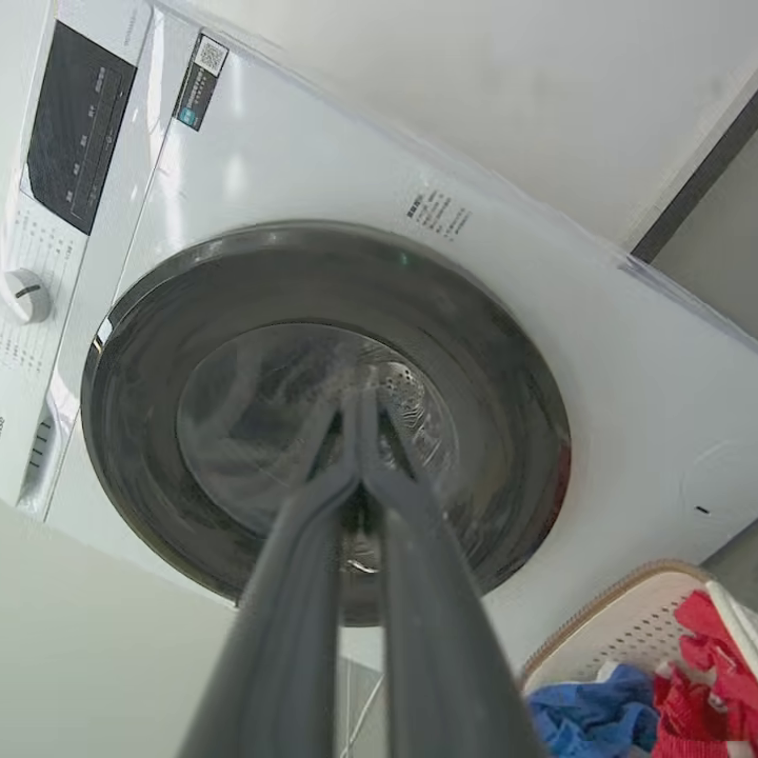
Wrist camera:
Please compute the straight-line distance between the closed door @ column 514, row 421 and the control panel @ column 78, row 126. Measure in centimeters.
45.2

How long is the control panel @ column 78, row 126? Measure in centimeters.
14.8

